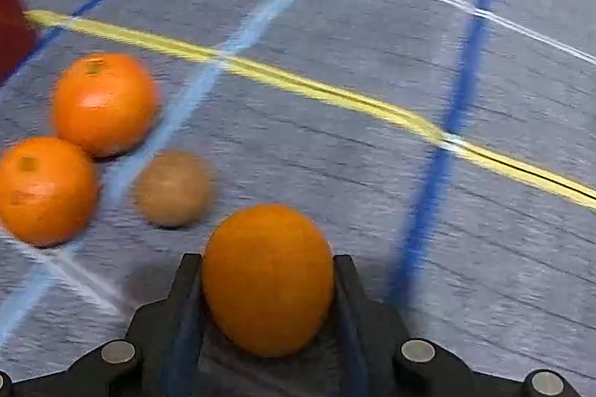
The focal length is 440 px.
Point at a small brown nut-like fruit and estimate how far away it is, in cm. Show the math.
Position in the image: (174, 189)
Edges: (146, 219), (203, 162)
Size in pixels = sqrt((203 - 146)^2 + (219 - 162)^2) = 81 px
Physical size: about 2.5 cm
Distance = focal length * physical size / size in pixels = 440 * 2.5 / 81 = 13.6 cm
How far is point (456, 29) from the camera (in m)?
0.209
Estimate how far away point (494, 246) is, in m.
0.131
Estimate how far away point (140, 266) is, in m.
0.134
